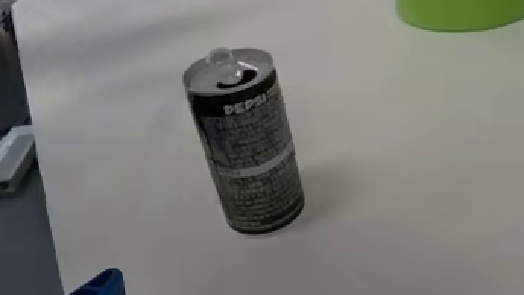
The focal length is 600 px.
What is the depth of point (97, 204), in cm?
41.4
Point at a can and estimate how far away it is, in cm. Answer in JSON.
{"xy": [239, 111], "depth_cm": 31.8}
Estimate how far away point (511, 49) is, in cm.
52.6
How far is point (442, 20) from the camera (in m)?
0.570
